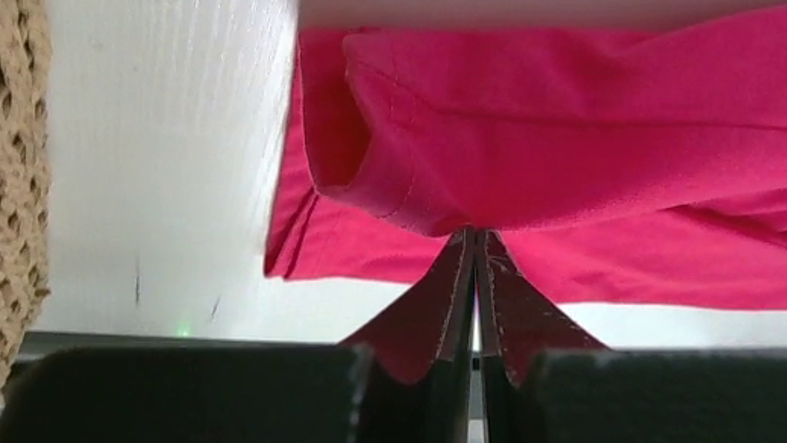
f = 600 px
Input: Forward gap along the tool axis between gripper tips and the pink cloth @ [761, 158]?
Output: The fingertips would come level with the pink cloth @ [761, 158] after a forward move of 6 cm.
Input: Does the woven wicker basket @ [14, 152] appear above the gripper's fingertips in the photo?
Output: Yes.
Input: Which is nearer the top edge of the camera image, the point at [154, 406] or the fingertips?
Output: The fingertips are nearer the top of the camera image than the point at [154, 406].
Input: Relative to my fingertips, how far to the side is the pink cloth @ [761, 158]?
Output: I need to move sideways to line up with the pink cloth @ [761, 158], and the move is 11 cm to the right.
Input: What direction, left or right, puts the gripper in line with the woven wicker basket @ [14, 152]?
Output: Measured against the claw, the woven wicker basket @ [14, 152] lies left.
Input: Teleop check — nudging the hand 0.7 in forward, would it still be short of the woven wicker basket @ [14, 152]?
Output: Yes
